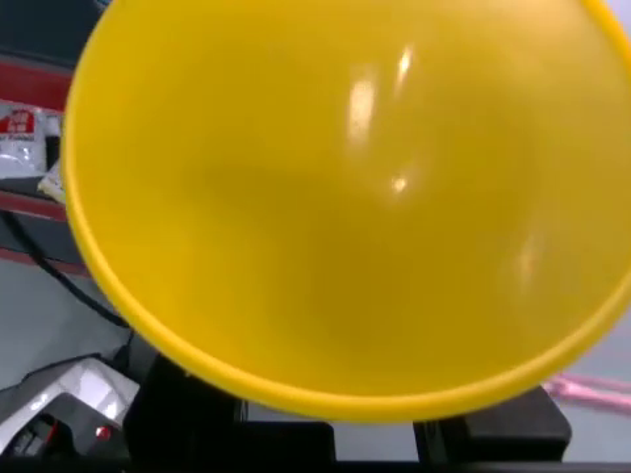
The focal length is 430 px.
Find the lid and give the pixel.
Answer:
[366,197]

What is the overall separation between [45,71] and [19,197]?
504mm

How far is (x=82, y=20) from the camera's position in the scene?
34.5 cm

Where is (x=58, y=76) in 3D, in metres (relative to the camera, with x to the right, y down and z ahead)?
(-0.208, -0.129, 0.332)

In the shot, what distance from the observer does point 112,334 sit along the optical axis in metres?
1.109

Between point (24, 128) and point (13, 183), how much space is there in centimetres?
9.9

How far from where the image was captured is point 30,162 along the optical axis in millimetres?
714

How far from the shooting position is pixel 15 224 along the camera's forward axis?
3.584 feet

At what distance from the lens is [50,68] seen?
32.9 cm

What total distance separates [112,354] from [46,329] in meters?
0.198

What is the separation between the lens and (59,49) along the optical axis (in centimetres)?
33.4

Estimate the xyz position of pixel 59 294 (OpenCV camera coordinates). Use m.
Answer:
(-0.700, 0.161, 1.126)

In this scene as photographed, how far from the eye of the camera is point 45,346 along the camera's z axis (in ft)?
3.600

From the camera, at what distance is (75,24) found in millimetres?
343
